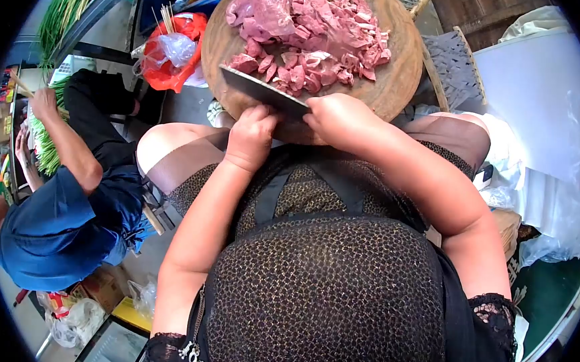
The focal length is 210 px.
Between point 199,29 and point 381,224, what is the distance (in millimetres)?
647

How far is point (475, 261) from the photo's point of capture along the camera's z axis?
0.144 metres

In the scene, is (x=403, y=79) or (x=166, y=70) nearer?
(x=403, y=79)

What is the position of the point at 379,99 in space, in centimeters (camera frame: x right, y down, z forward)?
(17.3, -15.9, 35.2)

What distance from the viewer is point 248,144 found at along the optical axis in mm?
315

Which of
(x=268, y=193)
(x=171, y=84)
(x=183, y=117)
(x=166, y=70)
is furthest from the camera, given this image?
(x=183, y=117)

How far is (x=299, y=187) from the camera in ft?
1.034

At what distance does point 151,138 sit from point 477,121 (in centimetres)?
66.0

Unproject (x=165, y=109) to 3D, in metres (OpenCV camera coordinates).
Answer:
(-0.546, -0.313, 0.739)

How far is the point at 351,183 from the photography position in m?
0.309

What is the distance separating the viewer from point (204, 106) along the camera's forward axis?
748mm

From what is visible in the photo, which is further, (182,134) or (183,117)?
(183,117)

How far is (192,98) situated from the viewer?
0.728 m

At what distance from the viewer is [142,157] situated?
0.315 m

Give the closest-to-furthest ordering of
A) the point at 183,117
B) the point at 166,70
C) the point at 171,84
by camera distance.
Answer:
the point at 171,84
the point at 166,70
the point at 183,117

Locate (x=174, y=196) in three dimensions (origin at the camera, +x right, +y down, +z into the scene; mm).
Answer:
(-213, 28, 337)

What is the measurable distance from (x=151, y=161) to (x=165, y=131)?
0.062 metres

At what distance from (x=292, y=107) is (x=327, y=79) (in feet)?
0.276

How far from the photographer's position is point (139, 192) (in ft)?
1.666

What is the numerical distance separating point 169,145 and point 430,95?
875 millimetres

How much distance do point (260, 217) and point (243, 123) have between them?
149mm

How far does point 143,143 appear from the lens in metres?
0.314
